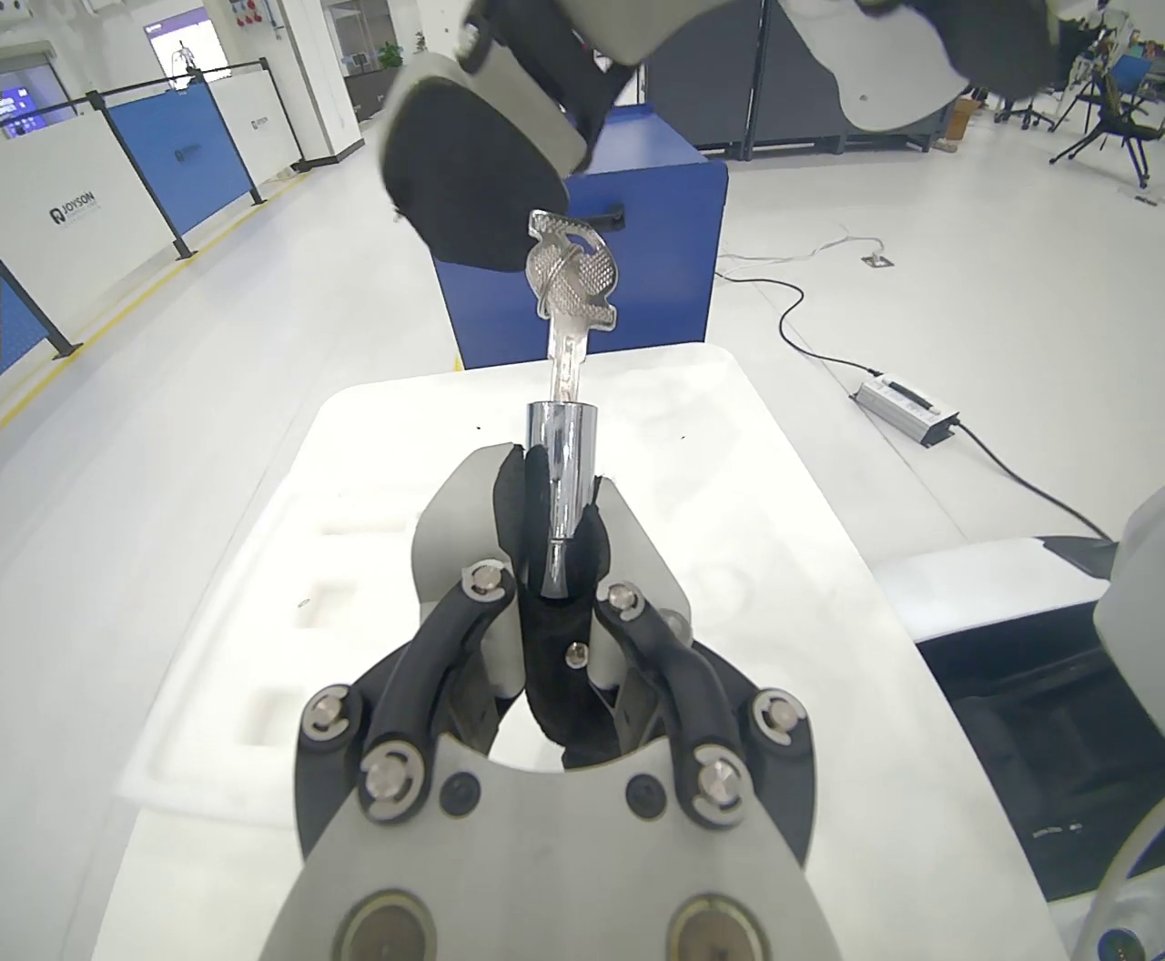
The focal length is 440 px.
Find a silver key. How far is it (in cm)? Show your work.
Position in the image: (572, 282)
Edges: (538, 306), (612, 306)
Span in the image = 612 - 538 = 74 px
True span ~ 2.1 cm
Depth = focal length * true span / span in the image = 440 * 2.1 / 74 = 12.5 cm
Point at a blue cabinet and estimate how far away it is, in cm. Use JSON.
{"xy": [656, 237], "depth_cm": 59.0}
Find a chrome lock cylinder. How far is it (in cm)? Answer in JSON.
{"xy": [562, 453], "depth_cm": 11.3}
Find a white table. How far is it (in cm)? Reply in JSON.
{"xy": [774, 510], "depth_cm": 42.4}
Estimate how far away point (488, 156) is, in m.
0.122
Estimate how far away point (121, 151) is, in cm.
273.8
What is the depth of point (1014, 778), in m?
0.496
